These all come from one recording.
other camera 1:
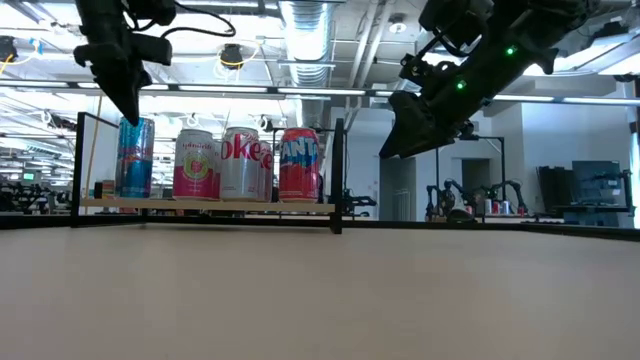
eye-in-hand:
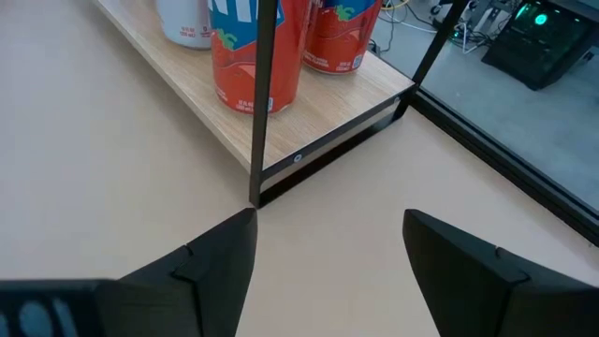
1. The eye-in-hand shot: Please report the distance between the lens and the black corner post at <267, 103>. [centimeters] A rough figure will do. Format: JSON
{"answer_cm": 16}
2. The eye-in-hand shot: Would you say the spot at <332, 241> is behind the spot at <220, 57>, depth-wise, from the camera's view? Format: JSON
{"answer": true}
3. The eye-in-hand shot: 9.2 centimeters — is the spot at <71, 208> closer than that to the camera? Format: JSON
{"answer": false}
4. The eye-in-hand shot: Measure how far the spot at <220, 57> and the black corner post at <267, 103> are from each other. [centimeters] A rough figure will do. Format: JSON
{"answer_cm": 7}
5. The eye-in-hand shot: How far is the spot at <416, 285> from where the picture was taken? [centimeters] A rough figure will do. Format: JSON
{"answer_cm": 23}
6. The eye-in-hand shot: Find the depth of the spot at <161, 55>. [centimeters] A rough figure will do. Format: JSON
{"answer_cm": 27}
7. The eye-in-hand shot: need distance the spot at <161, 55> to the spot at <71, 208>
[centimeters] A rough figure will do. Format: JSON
{"answer_cm": 15}
